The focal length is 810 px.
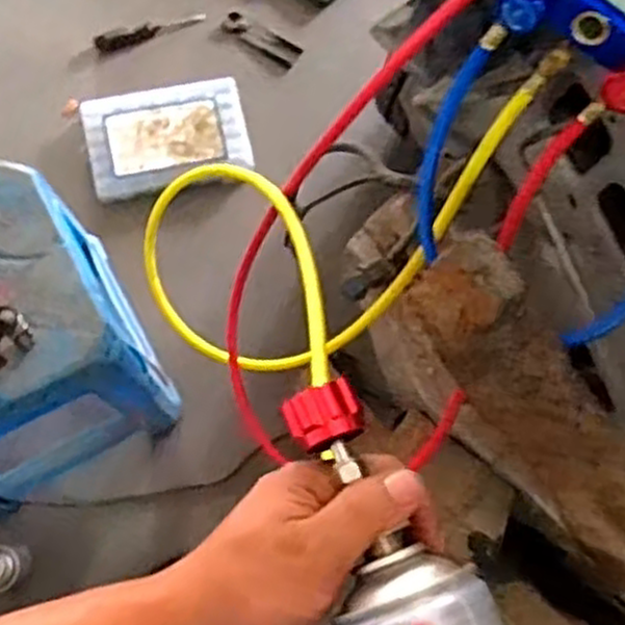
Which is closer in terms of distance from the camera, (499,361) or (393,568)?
(393,568)

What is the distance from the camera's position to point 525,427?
599 mm

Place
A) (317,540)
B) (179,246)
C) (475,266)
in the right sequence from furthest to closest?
(179,246), (475,266), (317,540)

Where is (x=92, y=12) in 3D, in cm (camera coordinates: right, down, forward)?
(-41.8, -56.8, 150.9)

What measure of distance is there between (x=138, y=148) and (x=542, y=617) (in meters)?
0.98

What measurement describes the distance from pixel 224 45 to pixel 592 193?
100.7 centimetres

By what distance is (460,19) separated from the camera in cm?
65.7

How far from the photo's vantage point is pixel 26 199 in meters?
0.89

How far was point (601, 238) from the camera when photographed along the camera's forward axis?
0.72 meters

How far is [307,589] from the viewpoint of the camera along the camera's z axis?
0.32 metres

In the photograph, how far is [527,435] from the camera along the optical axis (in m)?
0.60

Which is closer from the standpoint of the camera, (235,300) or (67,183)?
(235,300)

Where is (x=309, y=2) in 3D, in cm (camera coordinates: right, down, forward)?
(-0.7, -59.9, 157.7)

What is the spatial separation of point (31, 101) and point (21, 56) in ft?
0.31

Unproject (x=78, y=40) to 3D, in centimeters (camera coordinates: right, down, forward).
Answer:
(-44.0, -51.3, 149.6)

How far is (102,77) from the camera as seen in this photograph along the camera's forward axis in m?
1.49

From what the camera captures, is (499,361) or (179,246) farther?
(179,246)

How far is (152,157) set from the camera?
1.39 metres

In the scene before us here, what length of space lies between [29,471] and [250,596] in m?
0.88

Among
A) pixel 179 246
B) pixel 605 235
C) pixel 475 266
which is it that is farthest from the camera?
pixel 179 246

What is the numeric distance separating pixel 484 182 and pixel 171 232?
72.2 centimetres

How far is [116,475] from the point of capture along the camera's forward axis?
1.33m

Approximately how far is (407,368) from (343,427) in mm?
542
